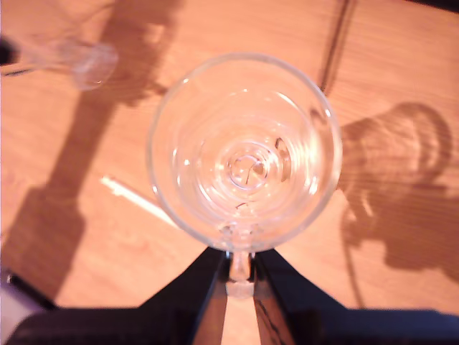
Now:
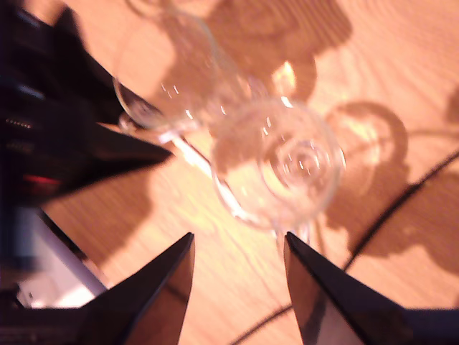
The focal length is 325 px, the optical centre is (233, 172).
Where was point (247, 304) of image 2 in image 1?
hidden
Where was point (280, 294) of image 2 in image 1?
hidden
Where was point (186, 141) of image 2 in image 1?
[115, 179]
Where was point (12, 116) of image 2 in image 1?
out of view
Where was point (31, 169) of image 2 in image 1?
out of view
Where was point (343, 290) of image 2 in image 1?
on the gripper
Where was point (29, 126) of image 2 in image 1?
out of view
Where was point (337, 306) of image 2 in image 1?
on the gripper
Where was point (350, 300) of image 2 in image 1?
on the gripper
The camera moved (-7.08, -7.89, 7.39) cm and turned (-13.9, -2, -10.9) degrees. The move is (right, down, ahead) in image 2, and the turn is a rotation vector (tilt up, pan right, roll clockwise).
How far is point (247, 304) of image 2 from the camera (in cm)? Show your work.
In image 1: hidden, so can't triangulate
Depth by eye: about 27.6 cm
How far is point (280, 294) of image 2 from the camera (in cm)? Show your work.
In image 1: hidden, so can't triangulate
Depth by eye: about 26.5 cm
